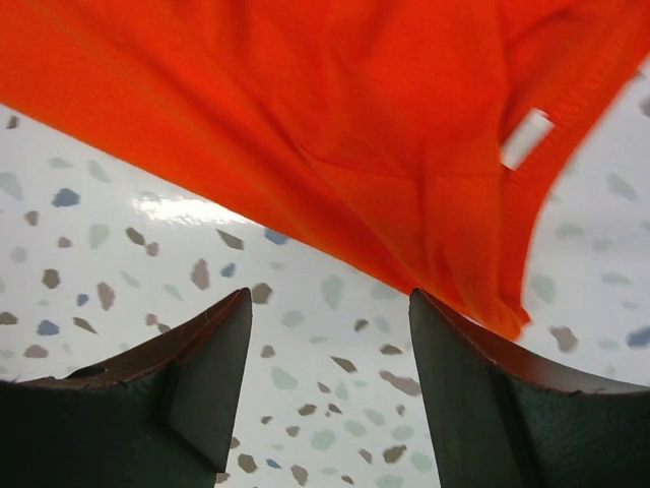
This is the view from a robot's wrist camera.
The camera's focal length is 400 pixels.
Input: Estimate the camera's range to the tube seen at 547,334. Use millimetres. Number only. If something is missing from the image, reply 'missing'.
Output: missing
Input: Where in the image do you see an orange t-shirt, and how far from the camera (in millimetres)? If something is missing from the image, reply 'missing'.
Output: 335,112, 197 mm
